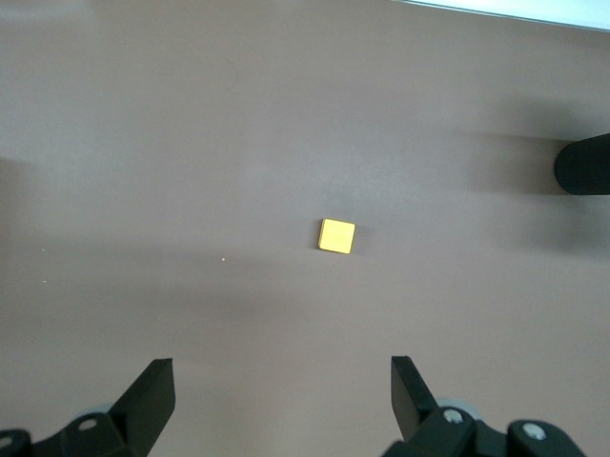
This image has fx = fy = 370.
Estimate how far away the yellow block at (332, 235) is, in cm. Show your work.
Physical size ≈ 5.3 cm
Edge pixels: (320, 233), (352, 239)
Apparent size = √((352 - 320)² + (239 - 233)²) = 33 px
Distance = focal length · physical size / apparent size = 370 · 5.3 / 33 = 59.4 cm
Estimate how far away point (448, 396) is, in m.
0.666
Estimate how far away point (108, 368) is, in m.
0.651
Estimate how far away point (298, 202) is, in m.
0.643
